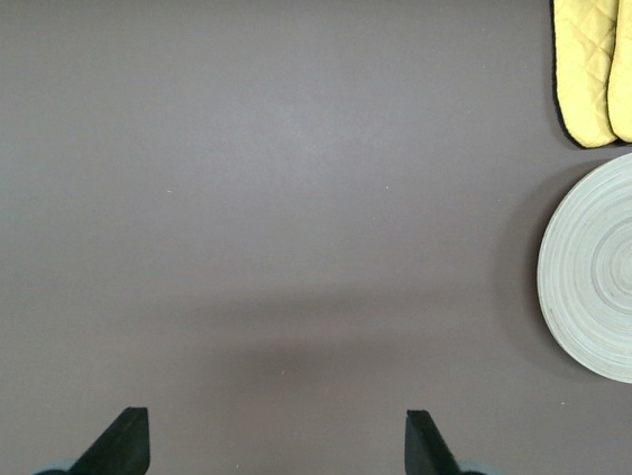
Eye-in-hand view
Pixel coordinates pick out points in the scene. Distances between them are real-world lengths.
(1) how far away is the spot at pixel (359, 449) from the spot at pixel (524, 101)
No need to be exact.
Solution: Approx. 51 cm.
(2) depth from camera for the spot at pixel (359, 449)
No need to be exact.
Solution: Approx. 59 cm.
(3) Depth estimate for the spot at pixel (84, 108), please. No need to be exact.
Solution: Approx. 54 cm.
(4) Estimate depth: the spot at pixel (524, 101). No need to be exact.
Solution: Approx. 56 cm.
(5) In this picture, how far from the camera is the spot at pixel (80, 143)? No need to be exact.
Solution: Approx. 54 cm.
